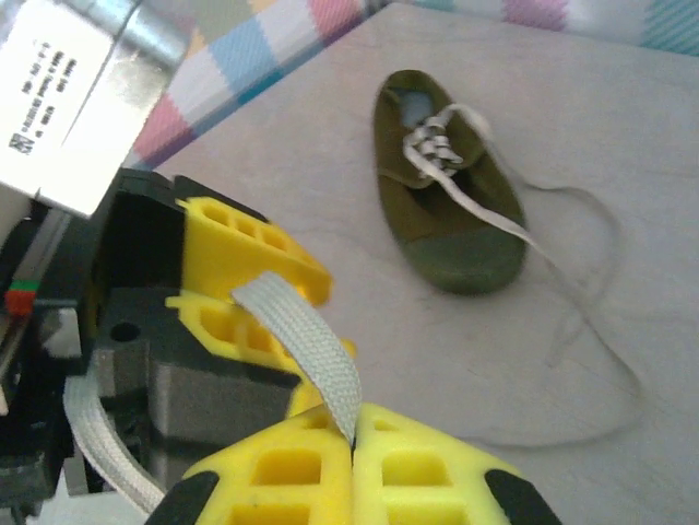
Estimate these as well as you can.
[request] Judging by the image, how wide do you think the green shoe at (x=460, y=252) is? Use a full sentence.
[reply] The physical width of the green shoe at (x=460, y=252) comes out to 9.7 cm.
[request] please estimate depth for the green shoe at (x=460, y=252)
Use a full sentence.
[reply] The distance from the camera to the green shoe at (x=460, y=252) is 30.3 cm.
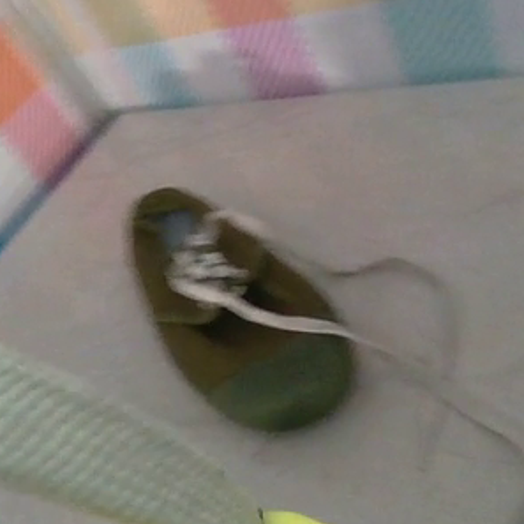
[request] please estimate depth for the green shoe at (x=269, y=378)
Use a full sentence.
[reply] The distance from the camera to the green shoe at (x=269, y=378) is 39.2 cm.
